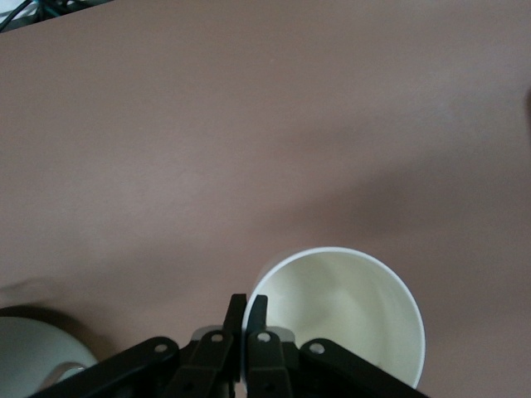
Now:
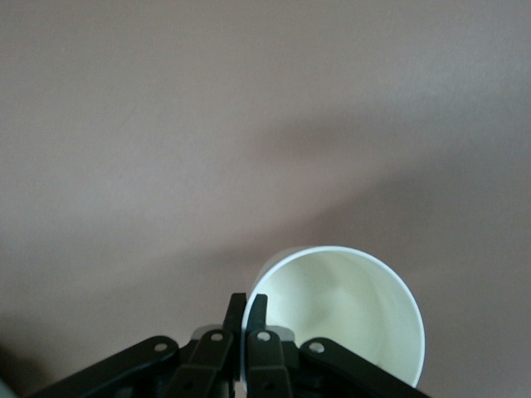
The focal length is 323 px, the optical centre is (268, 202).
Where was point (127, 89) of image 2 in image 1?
[180, 154]
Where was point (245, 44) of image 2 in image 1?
[259, 128]
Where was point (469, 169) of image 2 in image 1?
[404, 213]
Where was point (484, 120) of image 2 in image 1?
[415, 181]
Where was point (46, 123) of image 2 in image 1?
[125, 174]
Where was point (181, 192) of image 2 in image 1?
[213, 223]
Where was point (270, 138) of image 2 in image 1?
[274, 189]
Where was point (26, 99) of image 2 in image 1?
[112, 158]
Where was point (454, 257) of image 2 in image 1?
[394, 271]
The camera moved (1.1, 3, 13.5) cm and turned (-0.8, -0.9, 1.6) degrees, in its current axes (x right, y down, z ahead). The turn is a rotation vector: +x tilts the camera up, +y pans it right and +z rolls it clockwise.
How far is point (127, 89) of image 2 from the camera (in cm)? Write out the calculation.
Match in image 1: (180, 154)
Lens distortion: small
With the camera's turn undone = (180, 154) rotated by (0.8, 0.9, -1.6) degrees = (184, 152)
Disparity in y = 152 − 89 = 63 px
Pixels from centre = 152 − 202 = -50 px
Depth = (focal length × move down − pixels from centre × move ahead) / disparity = (323 × 3 − (-50) × 13.5) / 63 = (969 − (-675)) / 63 = 1644 / 63 = 26.1 cm
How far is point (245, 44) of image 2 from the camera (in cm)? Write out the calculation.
Match in image 1: (259, 128)
Lens distortion: small
With the camera's turn undone = (259, 128) rotated by (0.8, 0.9, -1.6) degrees = (262, 123)
Disparity in y = 123 − 44 = 79 px
Pixels from centre = 123 − 202 = -79 px
Depth = (focal length × move down − pixels from centre × move ahead) / disparity = (323 × 3 − (-79) × 13.5) / 79 = (969 − (-1066.5)) / 79 = 2035.5 / 79 = 25.8 cm
